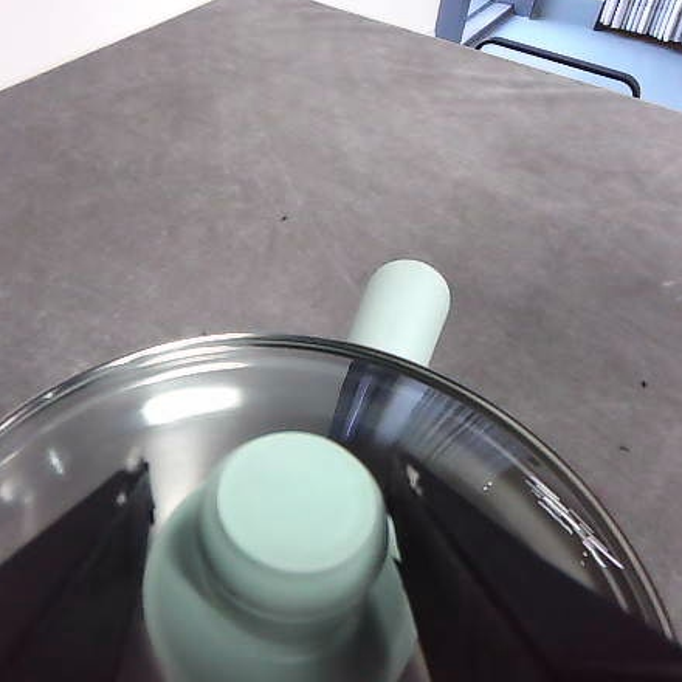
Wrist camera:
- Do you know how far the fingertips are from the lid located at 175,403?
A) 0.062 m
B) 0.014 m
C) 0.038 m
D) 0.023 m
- A) 0.062 m
